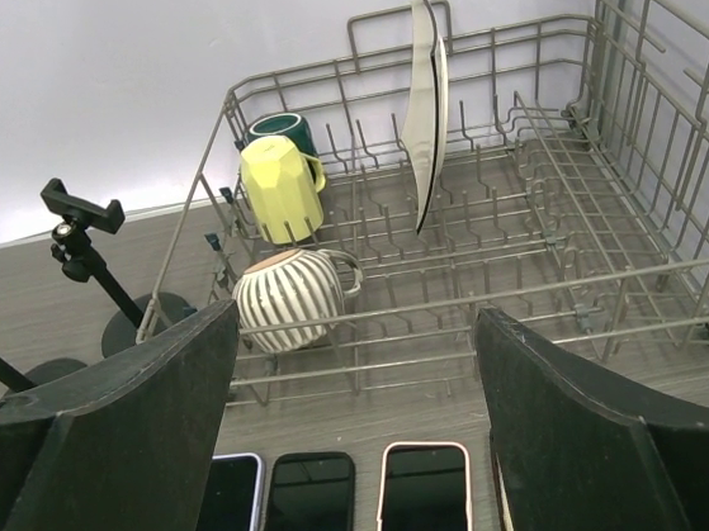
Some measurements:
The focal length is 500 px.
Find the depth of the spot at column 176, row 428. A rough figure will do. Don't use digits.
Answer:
One hundred four millimetres.
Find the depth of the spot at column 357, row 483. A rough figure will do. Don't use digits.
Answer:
Four hundred thirty-six millimetres.
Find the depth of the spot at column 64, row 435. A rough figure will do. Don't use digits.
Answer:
Sixty-six millimetres.
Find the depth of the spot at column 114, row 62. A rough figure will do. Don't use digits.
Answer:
Six hundred fifty-six millimetres.
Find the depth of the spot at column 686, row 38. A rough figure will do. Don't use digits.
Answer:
Four hundred sixty-four millimetres.
